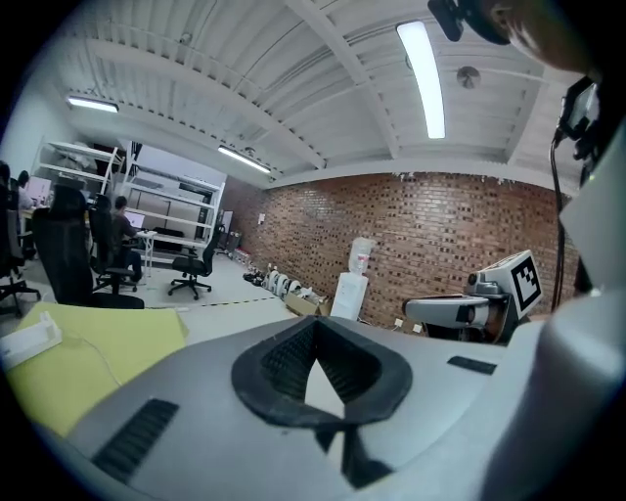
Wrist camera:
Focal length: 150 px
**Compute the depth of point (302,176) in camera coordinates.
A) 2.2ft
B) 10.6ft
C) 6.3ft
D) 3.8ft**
B)

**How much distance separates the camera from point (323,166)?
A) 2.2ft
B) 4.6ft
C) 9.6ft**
C)

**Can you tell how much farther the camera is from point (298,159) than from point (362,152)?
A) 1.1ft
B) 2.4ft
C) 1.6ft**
B)

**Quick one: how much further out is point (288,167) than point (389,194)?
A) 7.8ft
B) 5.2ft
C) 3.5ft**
B)

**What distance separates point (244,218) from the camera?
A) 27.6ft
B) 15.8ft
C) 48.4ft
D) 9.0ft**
B)

